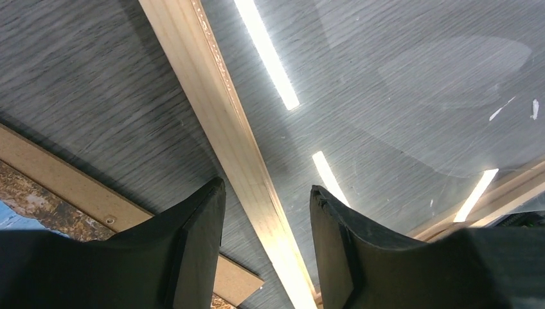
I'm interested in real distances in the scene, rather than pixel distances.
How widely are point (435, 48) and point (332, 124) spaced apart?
7.6 centimetres

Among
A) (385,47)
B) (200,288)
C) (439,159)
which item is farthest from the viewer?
(439,159)

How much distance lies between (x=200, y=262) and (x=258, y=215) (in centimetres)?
6.0

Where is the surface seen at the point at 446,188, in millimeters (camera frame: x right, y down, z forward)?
(149, 29, 236)

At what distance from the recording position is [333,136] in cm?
16.5

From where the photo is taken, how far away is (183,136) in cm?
13.2

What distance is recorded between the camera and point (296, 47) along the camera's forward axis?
0.132 m

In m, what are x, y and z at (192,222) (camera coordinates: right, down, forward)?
(-0.026, 0.022, 0.090)

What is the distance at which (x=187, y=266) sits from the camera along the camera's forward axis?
0.275 feet

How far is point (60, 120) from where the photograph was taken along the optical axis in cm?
11.1

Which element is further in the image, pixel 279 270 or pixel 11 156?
pixel 279 270

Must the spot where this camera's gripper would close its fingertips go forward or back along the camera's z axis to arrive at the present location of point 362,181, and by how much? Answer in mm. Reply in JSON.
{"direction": "forward", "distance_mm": 44}

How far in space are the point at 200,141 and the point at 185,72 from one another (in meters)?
0.037

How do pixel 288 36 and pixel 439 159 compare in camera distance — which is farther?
pixel 439 159

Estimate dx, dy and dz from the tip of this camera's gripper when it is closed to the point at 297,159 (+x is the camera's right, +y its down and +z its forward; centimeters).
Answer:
(1.8, -1.6, 1.5)

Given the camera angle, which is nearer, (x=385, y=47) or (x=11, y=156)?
(x=11, y=156)

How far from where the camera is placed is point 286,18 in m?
0.124

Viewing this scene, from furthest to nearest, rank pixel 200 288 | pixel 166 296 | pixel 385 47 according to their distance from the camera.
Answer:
pixel 385 47, pixel 200 288, pixel 166 296

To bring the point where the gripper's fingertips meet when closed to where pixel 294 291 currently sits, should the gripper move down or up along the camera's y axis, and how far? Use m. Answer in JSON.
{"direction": "down", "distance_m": 0.077}

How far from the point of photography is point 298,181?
0.172 metres

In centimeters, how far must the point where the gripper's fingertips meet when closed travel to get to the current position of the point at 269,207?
1.3

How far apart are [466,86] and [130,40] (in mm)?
202

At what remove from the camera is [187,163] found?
0.140m

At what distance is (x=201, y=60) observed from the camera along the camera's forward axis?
11.1 cm

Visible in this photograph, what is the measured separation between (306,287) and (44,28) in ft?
0.657

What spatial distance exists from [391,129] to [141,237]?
0.159 m

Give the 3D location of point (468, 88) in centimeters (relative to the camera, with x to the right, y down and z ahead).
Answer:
(13.4, -4.5, 18.8)
